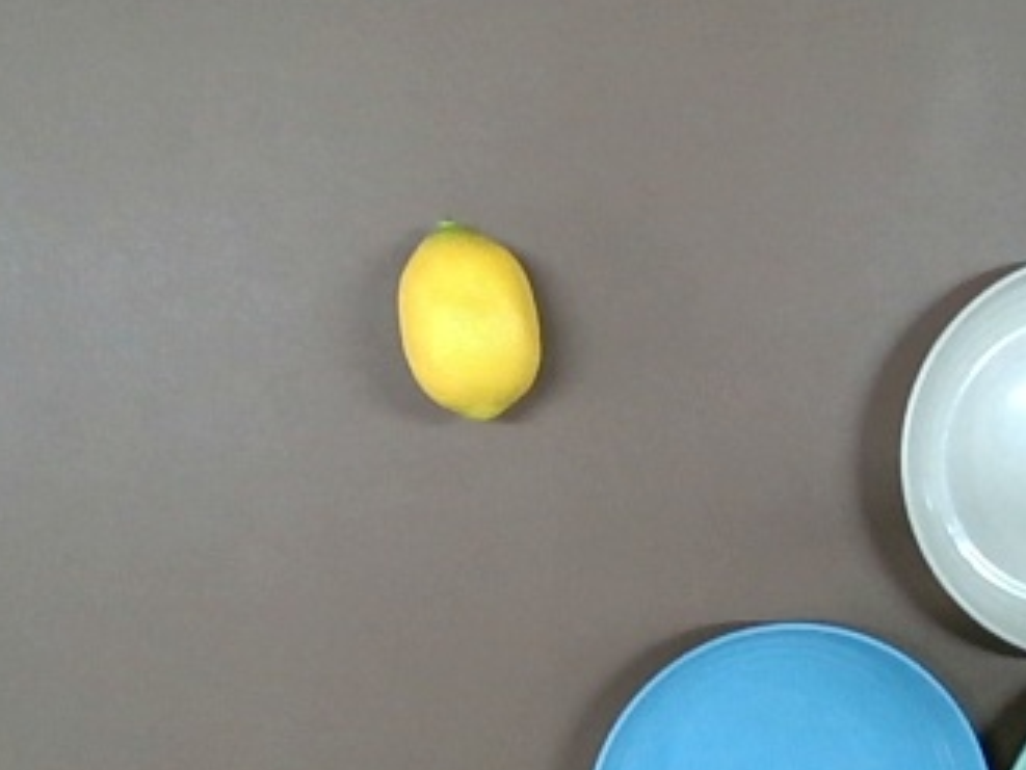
the blue plate at (787, 734) depth estimate: 0.589 metres
the lemon at (466, 294) z-depth: 0.525 metres
the lemon at (466, 294) real width: 0.061 metres
